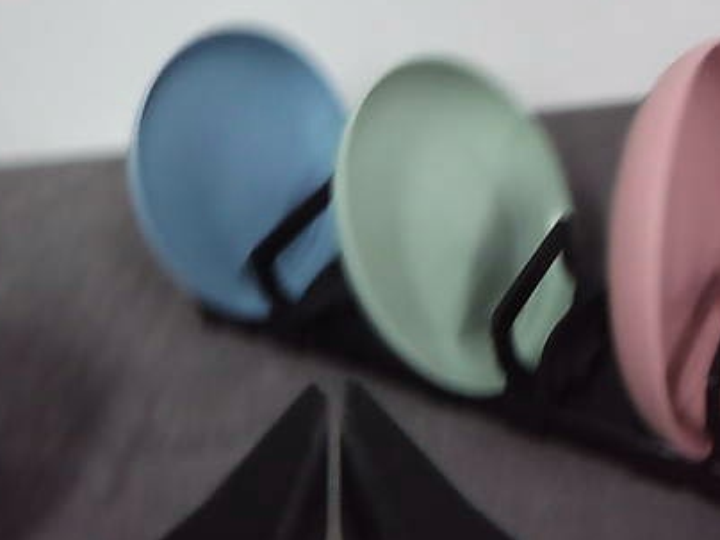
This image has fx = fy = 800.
| Euclidean distance the surface at x=480, y=400 to the surface at x=635, y=93 | 16.0 inches. |
| the surface at x=433, y=102 depth (from camera) | 18.8 inches. |
| measured distance the surface at x=314, y=159 to the surface at x=339, y=221 | 8.1 inches. |
| the surface at x=339, y=221 distance from lens | 15.9 inches. |
| the surface at x=450, y=221 depth | 19.1 inches. |
